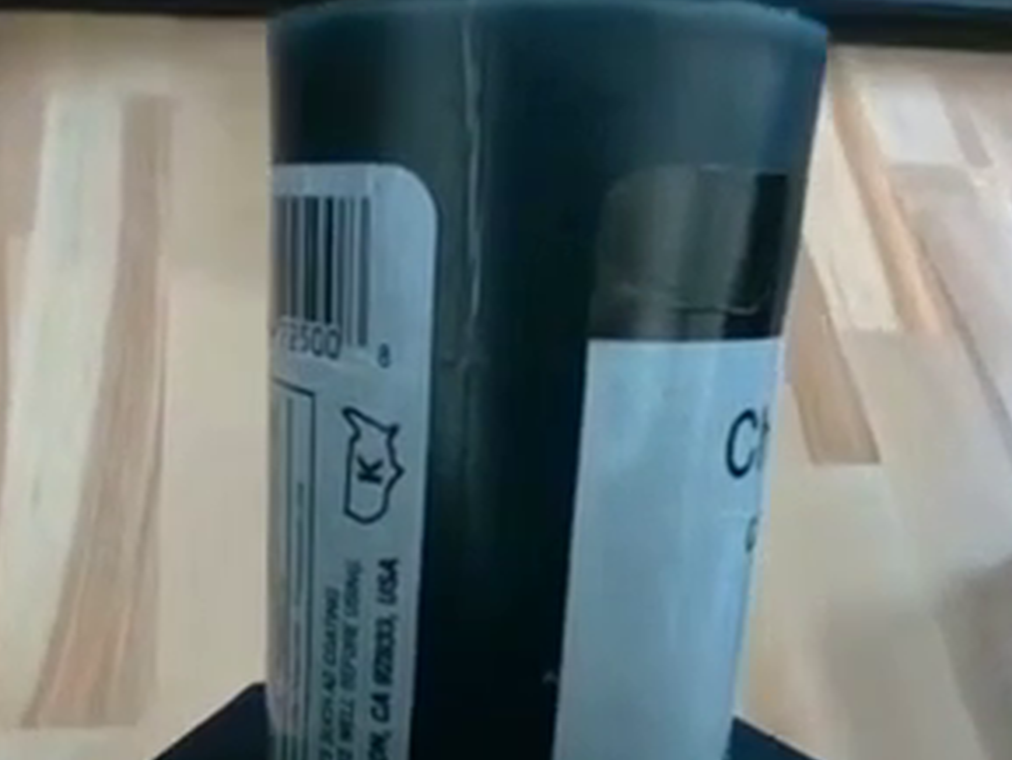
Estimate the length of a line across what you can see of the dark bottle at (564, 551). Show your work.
True size ≈ 3.0 cm
Edge pixels: (271, 551), (751, 551)
Size in the image = 751 - 271 = 480 px
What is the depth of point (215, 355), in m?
0.349
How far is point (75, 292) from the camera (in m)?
0.356
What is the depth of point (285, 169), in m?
0.067
